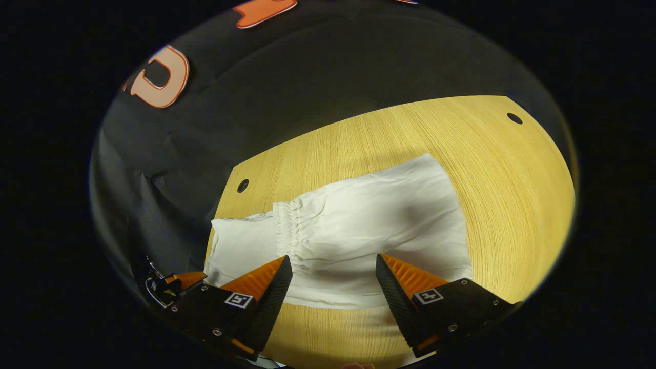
(1) Estimate the camera's range to the spot at pixel (362, 171). In inches, please.
Solution: 12.2
(2) Give an estimate of the distance between the spot at pixel (214, 118) and the spot at pixel (380, 187). In inches, please.
Solution: 17.5
(3) For this image, determine the depth of the spot at pixel (280, 116). In inches, please.
Solution: 14.6
